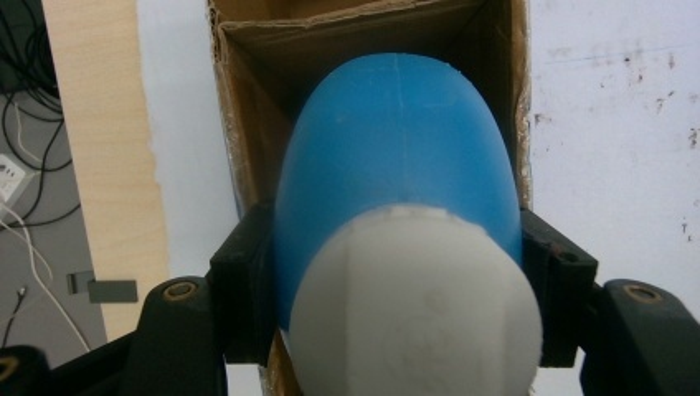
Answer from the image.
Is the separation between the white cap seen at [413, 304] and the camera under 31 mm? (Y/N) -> N
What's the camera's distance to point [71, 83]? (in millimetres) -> About 305 mm.
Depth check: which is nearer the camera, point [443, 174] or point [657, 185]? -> Pretty sure it's point [443, 174].
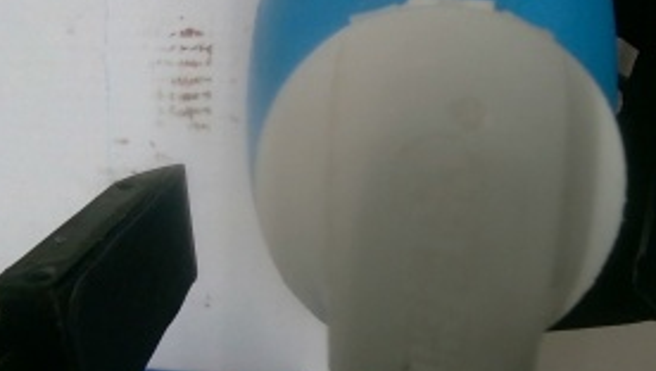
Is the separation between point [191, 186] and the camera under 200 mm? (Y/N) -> N
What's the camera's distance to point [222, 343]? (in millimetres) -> About 415 mm.
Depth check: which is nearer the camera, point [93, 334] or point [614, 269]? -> Pretty sure it's point [93, 334].
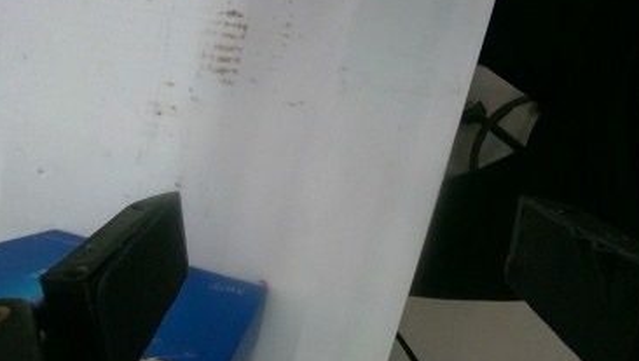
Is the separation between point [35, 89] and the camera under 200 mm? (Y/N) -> N
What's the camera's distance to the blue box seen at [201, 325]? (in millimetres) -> About 292 mm.
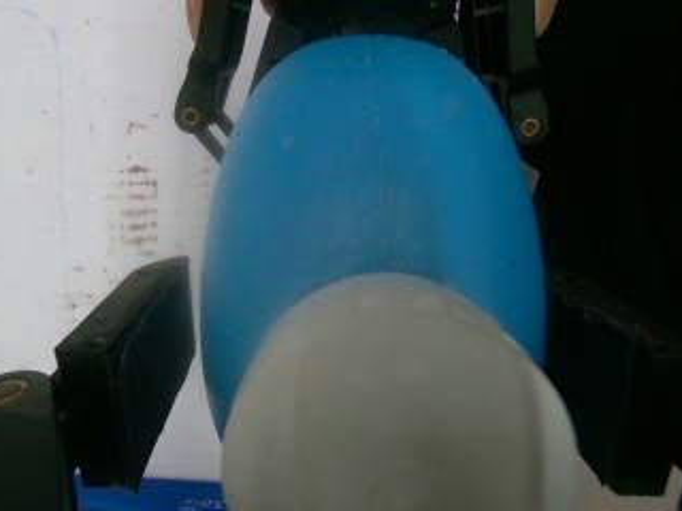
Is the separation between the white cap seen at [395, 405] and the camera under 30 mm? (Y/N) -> N
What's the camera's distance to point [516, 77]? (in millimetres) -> About 131 mm.
